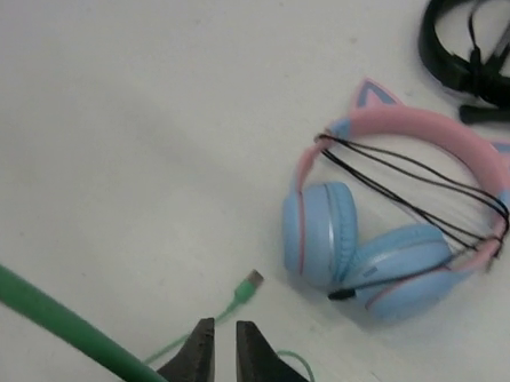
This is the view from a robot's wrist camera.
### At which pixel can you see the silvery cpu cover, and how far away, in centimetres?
silvery cpu cover not found

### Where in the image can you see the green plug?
<253, 281>

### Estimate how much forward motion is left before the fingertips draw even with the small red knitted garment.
not in frame

